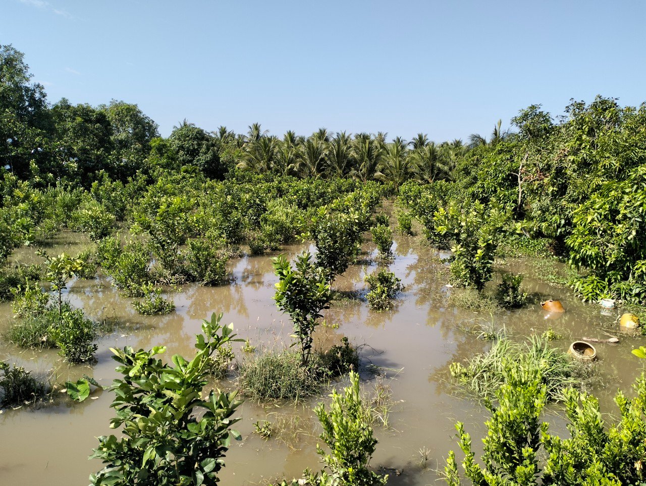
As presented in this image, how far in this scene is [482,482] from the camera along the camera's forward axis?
3.02 m

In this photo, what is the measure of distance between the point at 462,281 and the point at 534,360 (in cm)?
426

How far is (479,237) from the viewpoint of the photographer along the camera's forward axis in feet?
28.3

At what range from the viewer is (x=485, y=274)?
8.90 metres

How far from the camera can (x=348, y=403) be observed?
3465mm

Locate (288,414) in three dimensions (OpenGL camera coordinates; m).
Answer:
(-0.42, -2.08, -5.00)

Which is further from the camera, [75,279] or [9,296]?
[75,279]

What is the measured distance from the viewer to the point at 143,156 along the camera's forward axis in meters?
27.4

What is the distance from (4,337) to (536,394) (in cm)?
775

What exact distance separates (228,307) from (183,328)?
4.60 feet

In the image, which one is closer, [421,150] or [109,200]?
[109,200]

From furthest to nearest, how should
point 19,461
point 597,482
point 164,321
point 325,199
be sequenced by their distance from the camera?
point 325,199
point 164,321
point 19,461
point 597,482

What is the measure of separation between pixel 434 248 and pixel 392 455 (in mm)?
11363

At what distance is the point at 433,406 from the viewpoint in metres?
5.26

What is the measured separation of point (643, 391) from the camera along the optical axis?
301cm

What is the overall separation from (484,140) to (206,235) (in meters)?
28.6

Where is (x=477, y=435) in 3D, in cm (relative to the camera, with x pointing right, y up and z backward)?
(175, -217, -464)

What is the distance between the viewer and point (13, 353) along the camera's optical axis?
6.33m

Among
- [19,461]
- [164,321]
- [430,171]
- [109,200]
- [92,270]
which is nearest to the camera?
[19,461]

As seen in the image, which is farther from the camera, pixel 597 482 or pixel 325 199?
pixel 325 199

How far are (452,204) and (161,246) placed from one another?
720 centimetres

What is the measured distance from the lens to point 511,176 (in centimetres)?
1503

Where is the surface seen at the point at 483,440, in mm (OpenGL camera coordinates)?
(1250, -1539, -3197)
